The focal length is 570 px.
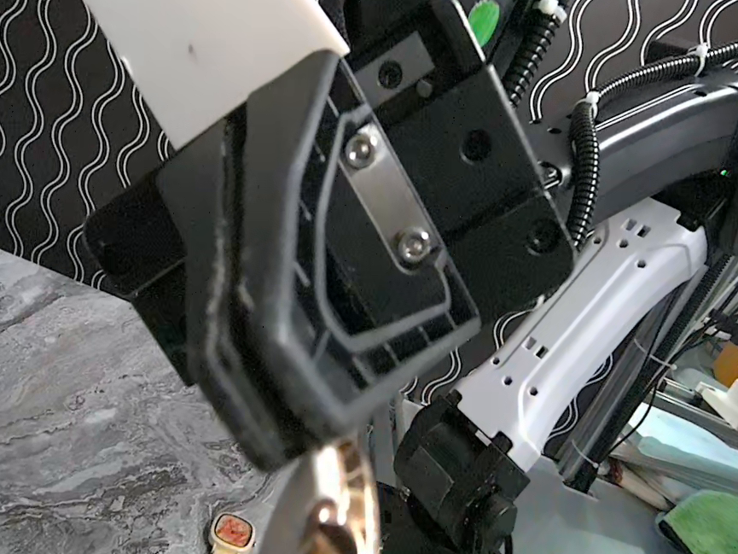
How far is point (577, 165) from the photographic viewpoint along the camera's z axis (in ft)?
0.99

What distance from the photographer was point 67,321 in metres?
0.59

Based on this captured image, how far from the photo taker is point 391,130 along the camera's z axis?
5.34 inches

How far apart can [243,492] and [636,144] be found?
384 mm

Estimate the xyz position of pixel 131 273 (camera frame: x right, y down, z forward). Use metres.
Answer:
(-0.056, -0.001, 0.131)

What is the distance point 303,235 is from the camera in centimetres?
7.4

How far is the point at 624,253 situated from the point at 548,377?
97 millimetres

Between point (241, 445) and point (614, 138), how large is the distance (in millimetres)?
311

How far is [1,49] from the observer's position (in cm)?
64.7

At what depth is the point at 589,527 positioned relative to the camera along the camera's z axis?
26.85 inches

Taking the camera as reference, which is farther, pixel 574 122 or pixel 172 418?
pixel 172 418

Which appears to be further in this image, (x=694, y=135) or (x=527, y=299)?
(x=694, y=135)

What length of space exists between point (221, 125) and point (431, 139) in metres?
0.05

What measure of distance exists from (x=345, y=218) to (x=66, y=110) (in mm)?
683

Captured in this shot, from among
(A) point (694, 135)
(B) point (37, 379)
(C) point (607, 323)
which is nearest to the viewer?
(A) point (694, 135)

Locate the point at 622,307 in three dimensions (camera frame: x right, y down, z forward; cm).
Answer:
(17.1, 2.0, 40.7)

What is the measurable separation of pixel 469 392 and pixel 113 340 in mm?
398

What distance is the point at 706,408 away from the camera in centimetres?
126.0

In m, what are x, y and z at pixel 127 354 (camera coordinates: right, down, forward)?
(-0.259, 0.077, 0.587)

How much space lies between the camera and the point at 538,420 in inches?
15.51

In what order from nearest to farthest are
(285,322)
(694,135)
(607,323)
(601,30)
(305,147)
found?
(285,322) < (305,147) < (694,135) < (607,323) < (601,30)

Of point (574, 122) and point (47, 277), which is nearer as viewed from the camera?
point (574, 122)

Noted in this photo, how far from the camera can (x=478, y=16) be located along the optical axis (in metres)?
0.20
